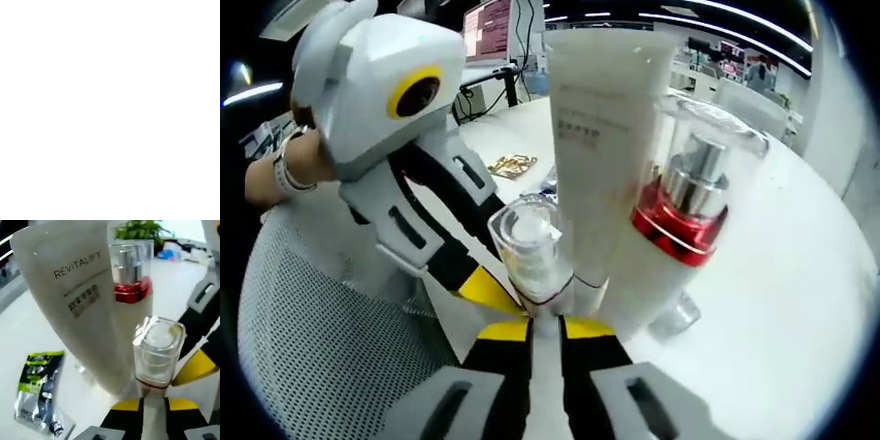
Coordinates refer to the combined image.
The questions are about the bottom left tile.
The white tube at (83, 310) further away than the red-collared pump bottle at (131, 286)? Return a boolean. false
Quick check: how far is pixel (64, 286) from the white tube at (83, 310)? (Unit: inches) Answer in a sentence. The segment joining pixel (64, 286) and the white tube at (83, 310) has a length of 0.7in.
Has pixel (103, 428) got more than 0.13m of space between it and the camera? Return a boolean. false
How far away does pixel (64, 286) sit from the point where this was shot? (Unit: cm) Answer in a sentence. Pixel (64, 286) lies at roughly 5.4cm from the camera.
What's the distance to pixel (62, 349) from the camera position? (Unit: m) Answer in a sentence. In camera coordinates, pixel (62, 349) has a depth of 0.248m.
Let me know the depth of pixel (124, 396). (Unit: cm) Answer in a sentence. Pixel (124, 396) has a depth from the camera of 15.4cm.
